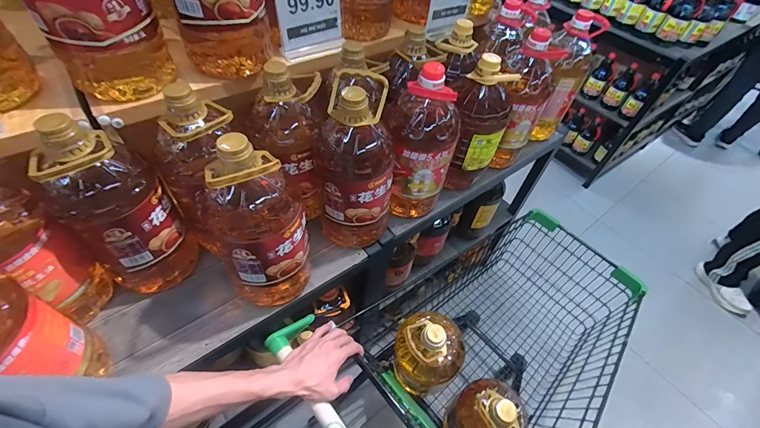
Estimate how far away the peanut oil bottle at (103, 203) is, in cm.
58.4
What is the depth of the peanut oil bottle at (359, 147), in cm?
68.6
